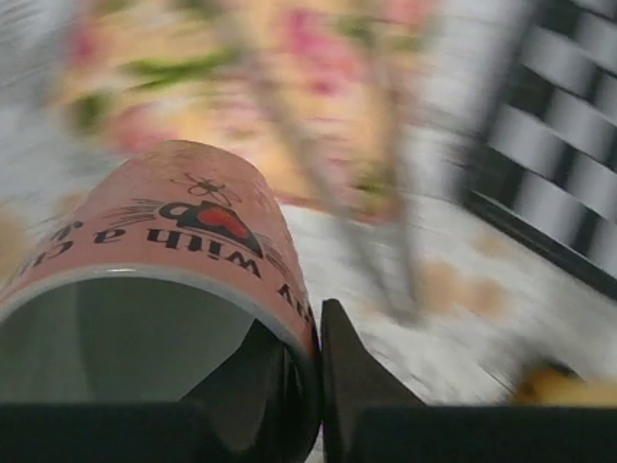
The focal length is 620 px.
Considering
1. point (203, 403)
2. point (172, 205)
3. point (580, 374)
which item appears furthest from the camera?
point (580, 374)

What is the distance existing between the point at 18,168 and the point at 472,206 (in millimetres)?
282

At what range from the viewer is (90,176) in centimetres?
35.9

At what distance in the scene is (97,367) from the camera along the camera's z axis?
152 millimetres

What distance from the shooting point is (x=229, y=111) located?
1.263 feet

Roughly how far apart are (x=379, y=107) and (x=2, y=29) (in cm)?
23.4

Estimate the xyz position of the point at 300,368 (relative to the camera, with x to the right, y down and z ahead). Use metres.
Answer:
(-0.001, 0.025, 0.114)

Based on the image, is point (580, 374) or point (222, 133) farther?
point (580, 374)

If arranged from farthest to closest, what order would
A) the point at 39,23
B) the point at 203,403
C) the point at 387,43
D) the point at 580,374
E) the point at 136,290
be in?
1. the point at 580,374
2. the point at 387,43
3. the point at 39,23
4. the point at 136,290
5. the point at 203,403

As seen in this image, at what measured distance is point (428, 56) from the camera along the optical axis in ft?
1.442

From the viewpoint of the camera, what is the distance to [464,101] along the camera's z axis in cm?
44.6

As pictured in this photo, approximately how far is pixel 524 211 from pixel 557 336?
0.100 meters

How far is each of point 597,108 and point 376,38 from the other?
17.9 centimetres

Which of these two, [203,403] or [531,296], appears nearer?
[203,403]

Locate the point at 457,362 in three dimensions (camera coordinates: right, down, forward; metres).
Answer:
(0.102, 0.090, 0.424)

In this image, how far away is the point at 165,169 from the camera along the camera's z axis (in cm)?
15.0

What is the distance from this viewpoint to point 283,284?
123 mm

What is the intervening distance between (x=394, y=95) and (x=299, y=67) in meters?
0.070

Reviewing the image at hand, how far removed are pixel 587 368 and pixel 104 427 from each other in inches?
19.17

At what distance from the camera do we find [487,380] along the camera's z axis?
43.1cm

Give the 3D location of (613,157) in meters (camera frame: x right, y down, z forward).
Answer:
(0.229, -0.055, 0.460)

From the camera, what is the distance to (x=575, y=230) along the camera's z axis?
0.443m

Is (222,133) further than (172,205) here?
Yes
